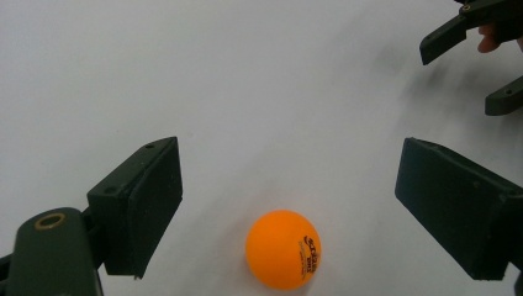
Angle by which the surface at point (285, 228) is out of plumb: 74°
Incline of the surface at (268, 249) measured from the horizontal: 35°
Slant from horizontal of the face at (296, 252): 21°
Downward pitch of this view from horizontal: 56°
